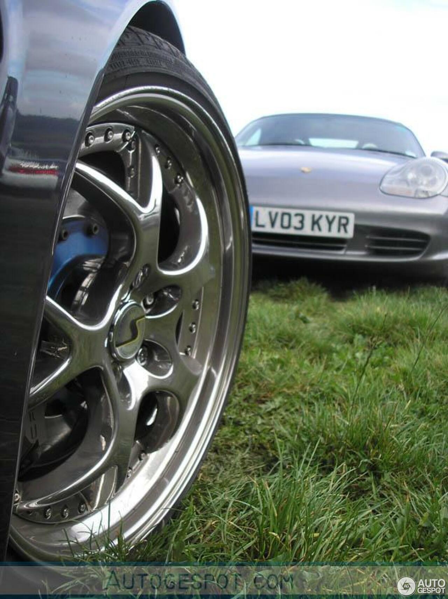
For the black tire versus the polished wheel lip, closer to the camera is the black tire.
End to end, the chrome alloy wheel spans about 19.8 inches.
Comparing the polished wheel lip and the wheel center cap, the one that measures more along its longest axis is the polished wheel lip.
